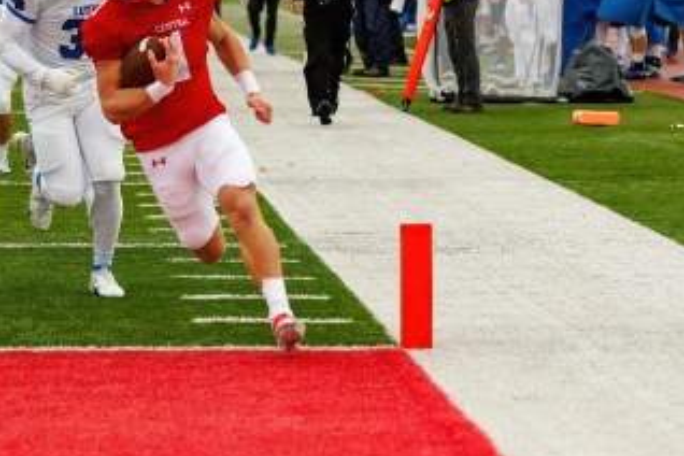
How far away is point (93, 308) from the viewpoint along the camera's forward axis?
388 inches

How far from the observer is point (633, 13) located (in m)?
23.8

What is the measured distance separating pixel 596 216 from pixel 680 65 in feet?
47.6

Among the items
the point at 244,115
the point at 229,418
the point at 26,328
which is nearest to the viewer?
the point at 229,418

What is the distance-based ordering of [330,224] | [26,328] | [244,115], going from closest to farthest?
[26,328]
[330,224]
[244,115]

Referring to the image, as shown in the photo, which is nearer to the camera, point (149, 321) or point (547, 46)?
point (149, 321)

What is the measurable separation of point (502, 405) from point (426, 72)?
13675mm

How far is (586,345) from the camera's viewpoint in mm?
8936

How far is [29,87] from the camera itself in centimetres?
1007

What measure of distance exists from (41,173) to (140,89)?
180cm

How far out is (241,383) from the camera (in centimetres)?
814

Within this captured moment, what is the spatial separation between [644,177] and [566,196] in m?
1.30

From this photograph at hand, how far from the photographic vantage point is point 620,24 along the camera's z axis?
78.5 feet

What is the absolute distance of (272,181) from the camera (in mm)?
14679

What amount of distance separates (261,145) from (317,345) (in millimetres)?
8328

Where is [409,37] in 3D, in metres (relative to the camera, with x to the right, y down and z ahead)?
(0.97, -2.72, 32.15)

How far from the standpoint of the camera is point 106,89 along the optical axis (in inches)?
346

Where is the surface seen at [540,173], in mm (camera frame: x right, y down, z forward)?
(1342, -370, 15253)

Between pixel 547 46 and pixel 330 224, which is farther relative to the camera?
pixel 547 46

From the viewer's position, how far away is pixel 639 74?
969 inches

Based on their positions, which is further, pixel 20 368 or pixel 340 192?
pixel 340 192

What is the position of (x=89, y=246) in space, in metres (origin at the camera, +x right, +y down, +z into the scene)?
(-1.34, 0.10, 11.93)

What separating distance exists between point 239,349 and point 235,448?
5.56ft
